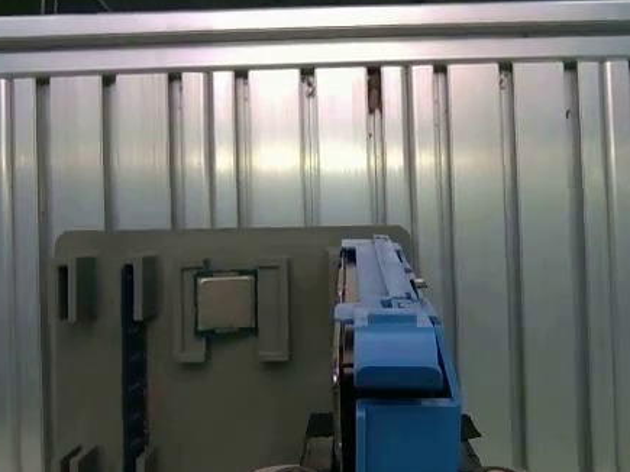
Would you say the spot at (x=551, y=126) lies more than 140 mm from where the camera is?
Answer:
Yep
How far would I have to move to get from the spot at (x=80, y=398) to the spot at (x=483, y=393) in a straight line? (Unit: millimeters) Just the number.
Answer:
236
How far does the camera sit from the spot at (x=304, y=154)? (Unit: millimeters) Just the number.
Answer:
347
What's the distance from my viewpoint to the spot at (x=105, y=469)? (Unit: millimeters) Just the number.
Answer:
337
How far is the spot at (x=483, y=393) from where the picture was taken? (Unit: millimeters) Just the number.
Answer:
340
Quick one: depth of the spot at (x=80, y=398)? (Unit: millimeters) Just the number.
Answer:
342
